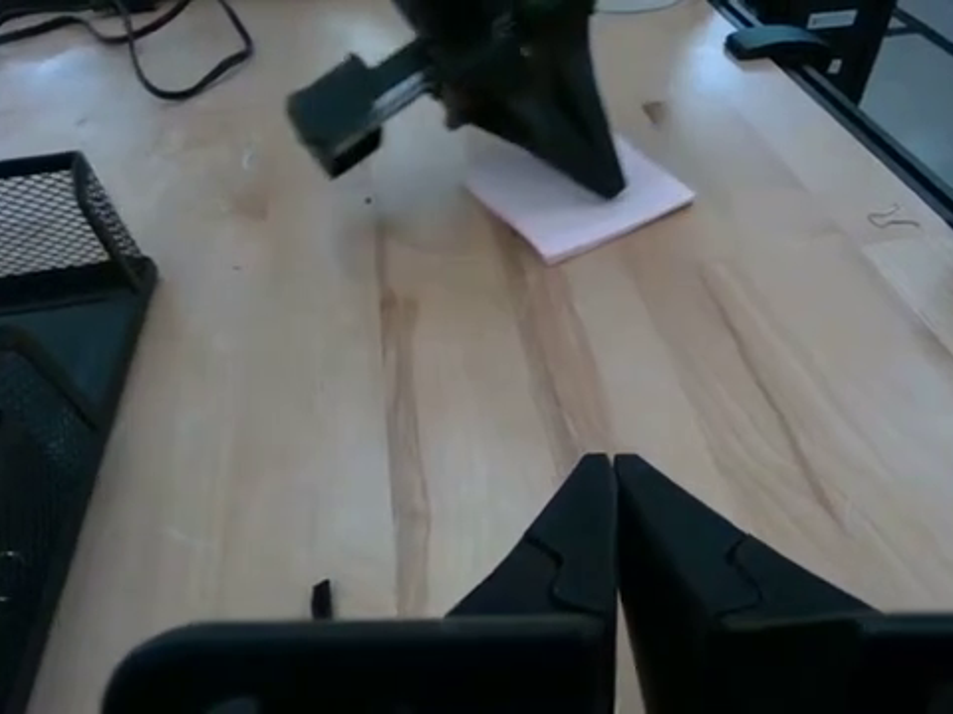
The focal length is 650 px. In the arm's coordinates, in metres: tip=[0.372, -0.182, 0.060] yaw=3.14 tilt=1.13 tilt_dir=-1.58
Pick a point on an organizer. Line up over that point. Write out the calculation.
Organizer: at (6, 397)
Where the gripper would land: (584, 634)
Offset right in the picture ≈ -0.148 m
Offset up in the picture ≈ 0.045 m
Picture right, in the arm's axes = (cos(yaw), sin(yaw)) = (cos(3.14), sin(3.14)) = (-1.000, 0.002)
Picture up, in the arm's axes = (-sin(yaw), cos(yaw)) = (-0.002, -1.000)
Move = offset right · picture right + offset up · picture up = -0.148 · (-1.000, 0.002) + 0.045 · (-0.002, -1.000) = (0.148, -0.045) m
Target = tip + move = (0.372, -0.182) + (0.148, -0.045) = (0.520, -0.227) m
Length of the move = √(0.148² + (-0.045)²) = 0.155 m
Lined up before the move (within 0.02 m)? 0.155 ≥ 0.02, so no
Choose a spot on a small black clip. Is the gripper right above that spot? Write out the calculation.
Small black clip: at (320, 594)
Where the gripper would land: (584, 634)
Offset right in the picture ≈ -0.068 m
Offset up in the picture ≈ 0.010 m
Picture right, in the arm's axes = (cos(yaw), sin(yaw)) = (cos(3.14), sin(3.14)) = (-1.000, 0.002)
Picture up, in the arm's axes = (-sin(yaw), cos(yaw)) = (-0.002, -1.000)
Move = offset right · picture right + offset up · picture up = -0.068 · (-1.000, 0.002) + 0.010 · (-0.002, -1.000) = (0.068, -0.010) m
Target = tip + move = (0.372, -0.182) + (0.068, -0.010) = (0.440, -0.192) m
Length of the move = √(0.068² + (-0.010)²) = 0.069 m
Lined up (within 0.02 m)? 0.069 ≥ 0.02, so no
